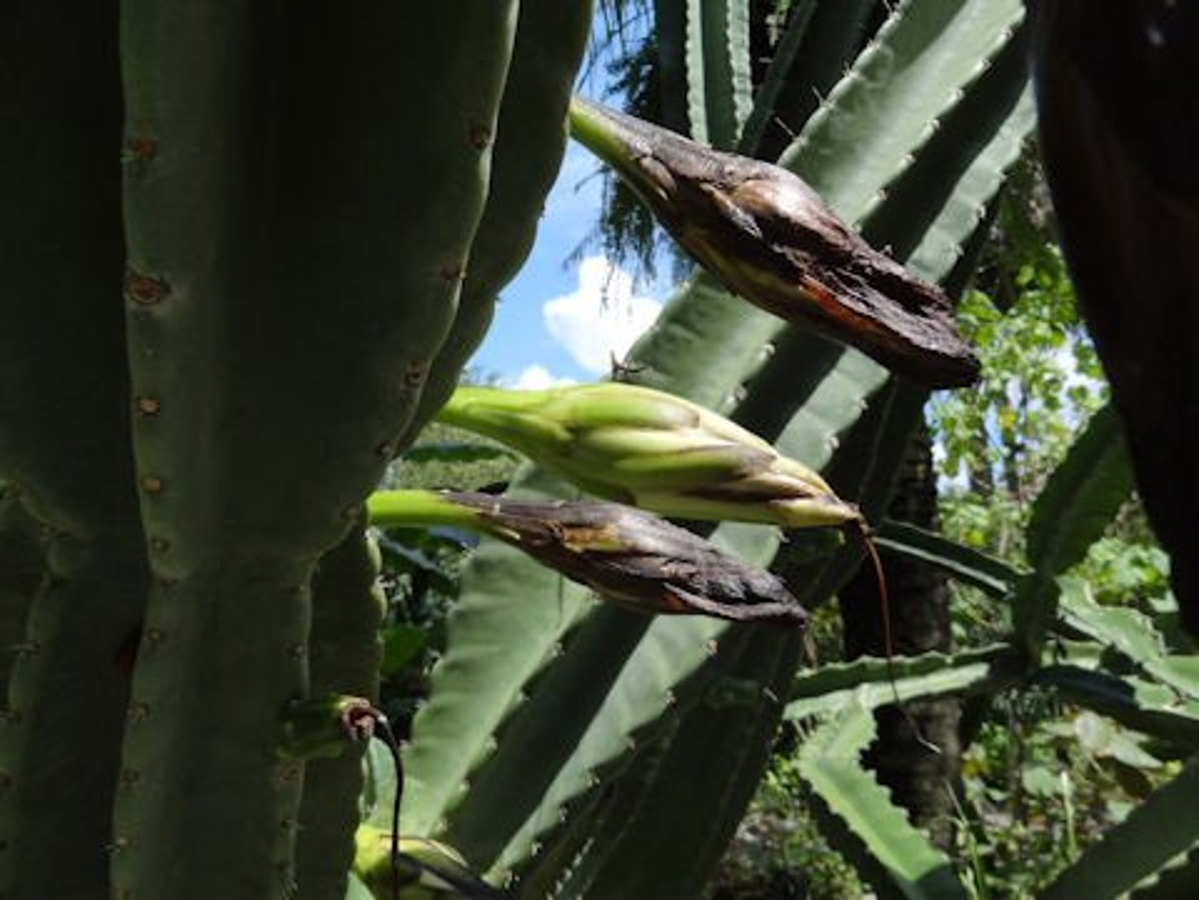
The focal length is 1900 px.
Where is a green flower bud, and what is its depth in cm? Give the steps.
Pixel: (653, 453)
Edges: (453, 398), (858, 513)
Apparent size = sqrt((858 - 453)^2 + (513 - 398)^2) = 421 px
Actual size: about 15.5 cm
Depth = focal length * actual size / apparent size = 1900 * 15.5 / 421 = 70.0 cm
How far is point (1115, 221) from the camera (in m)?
0.358
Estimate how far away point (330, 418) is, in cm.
61.9
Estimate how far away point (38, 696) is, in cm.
69.2
